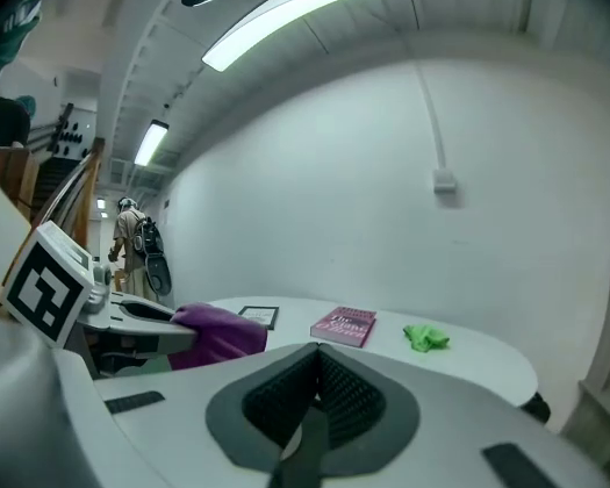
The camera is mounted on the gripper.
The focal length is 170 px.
The distance from the camera to the green scrap located at (425, 337) is 0.357m.
The distance from the camera to the pink book located at (343, 327) is 0.471m.
The distance from the camera to the point at (249, 203) is 1.265m.
The distance from the camera to the point at (388, 267) is 0.706m.
The distance from the camera to the point at (324, 364) is 0.088m.
The distance from the camera to the point at (293, 257) is 0.999m.
The distance from the camera to the point at (431, 298) is 0.592m.
The depth of the point at (400, 242) exceeds that of the point at (357, 414) by 0.630m.
